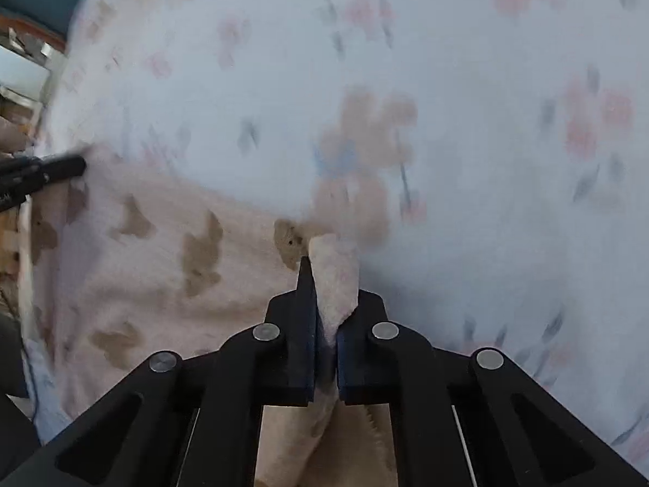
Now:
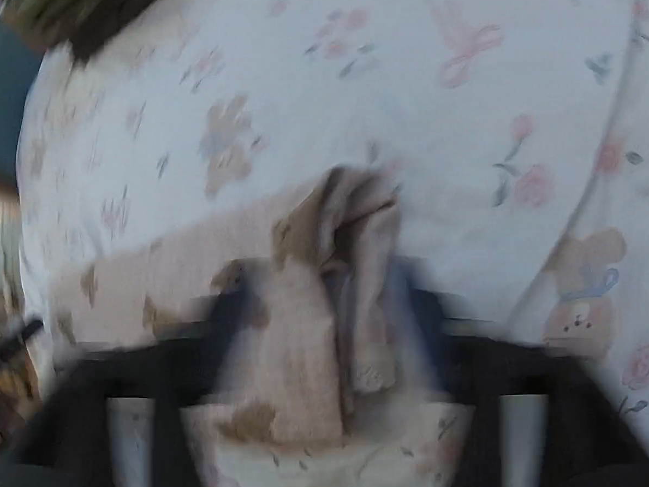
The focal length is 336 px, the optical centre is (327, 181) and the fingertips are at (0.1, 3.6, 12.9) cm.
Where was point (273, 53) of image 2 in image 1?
[485, 71]
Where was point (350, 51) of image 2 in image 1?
[599, 154]
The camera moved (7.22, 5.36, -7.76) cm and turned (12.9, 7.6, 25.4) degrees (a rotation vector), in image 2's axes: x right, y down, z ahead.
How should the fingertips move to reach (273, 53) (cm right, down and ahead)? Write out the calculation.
In image 1: (485, 71)
Lens distortion: too large to triangulate
Depth by eye ~ 23.3 cm
Right of the camera ~ -4.0 cm
Down from the camera ~ -9.4 cm
From the fingertips = (right, down, depth) - fingertips = (-4.0, -9.4, 23.3) - (0.1, 3.6, 12.9) = (-4.1, -13.0, 10.4) cm
Between the fingers? no
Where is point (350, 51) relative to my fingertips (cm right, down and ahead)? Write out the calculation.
In image 1: (599, 154)
Lens distortion: too large to triangulate
Depth by eye ~ 20.2 cm
Right of the camera ~ 1.5 cm
Down from the camera ~ -8.3 cm
From the fingertips = (right, down, depth) - fingertips = (1.5, -8.3, 20.2) - (0.1, 3.6, 12.9) = (1.4, -11.9, 7.3) cm
Between the fingers? no
